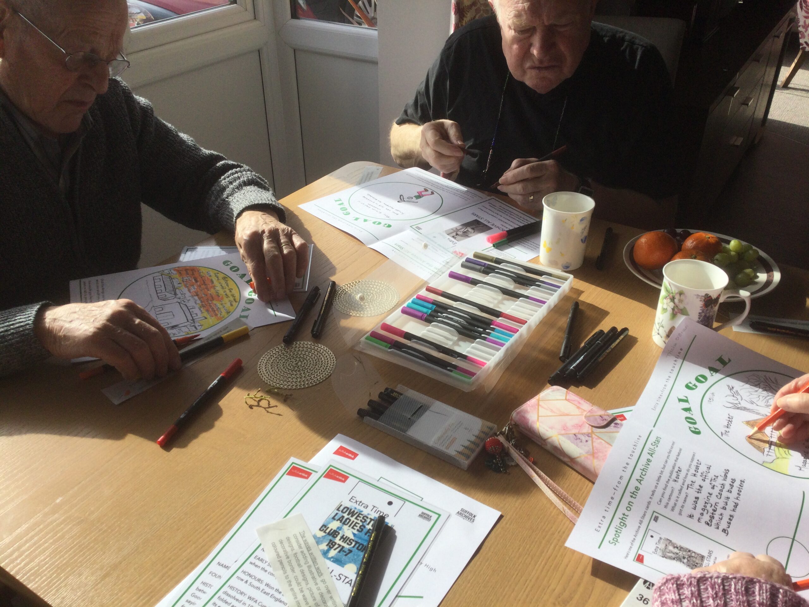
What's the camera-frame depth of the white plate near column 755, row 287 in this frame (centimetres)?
Looks like 104 cm.

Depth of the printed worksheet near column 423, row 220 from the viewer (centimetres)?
I'd estimate 122 cm.

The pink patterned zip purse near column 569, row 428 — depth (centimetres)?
I'd say 85 cm.

